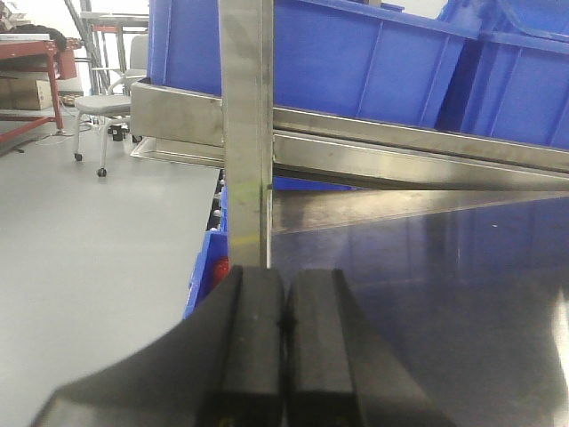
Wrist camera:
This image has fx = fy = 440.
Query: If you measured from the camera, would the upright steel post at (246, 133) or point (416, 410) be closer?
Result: point (416, 410)
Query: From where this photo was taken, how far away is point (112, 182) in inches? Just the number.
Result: 109.7
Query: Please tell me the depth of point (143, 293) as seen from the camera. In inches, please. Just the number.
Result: 65.9
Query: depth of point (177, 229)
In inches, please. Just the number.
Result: 85.1
